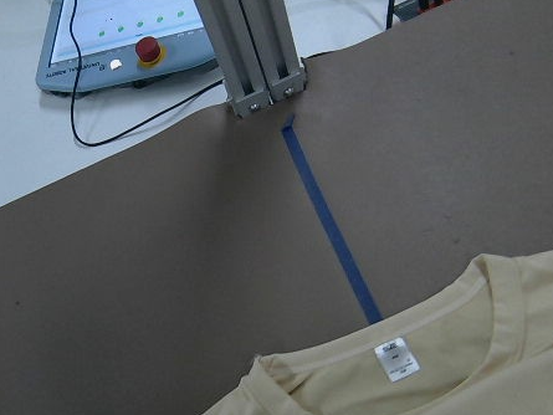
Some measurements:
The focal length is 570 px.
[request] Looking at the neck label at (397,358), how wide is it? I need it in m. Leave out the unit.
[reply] 0.021
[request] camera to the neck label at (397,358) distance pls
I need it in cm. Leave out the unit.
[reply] 38.7
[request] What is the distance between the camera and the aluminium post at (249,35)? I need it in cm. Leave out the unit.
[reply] 44.4
